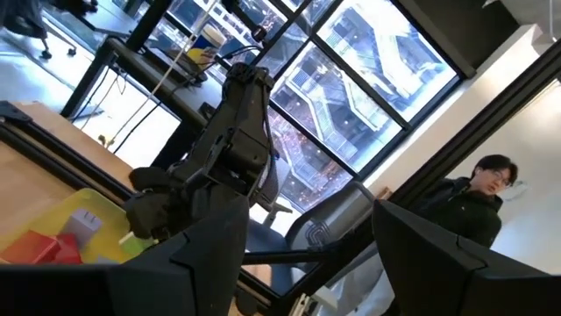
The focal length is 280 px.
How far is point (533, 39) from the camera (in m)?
2.860
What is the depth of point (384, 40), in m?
3.140
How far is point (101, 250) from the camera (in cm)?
50.2
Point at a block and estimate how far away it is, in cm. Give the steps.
Position in the image: (82, 225)
Edges: (69, 217), (93, 236)
Size in the image = √((93 - 69)² + (236 - 217)²) = 31 px
True size ≈ 4.7 cm
Distance = focal length · true size / size in the image = 280 · 4.7 / 31 = 42.5 cm
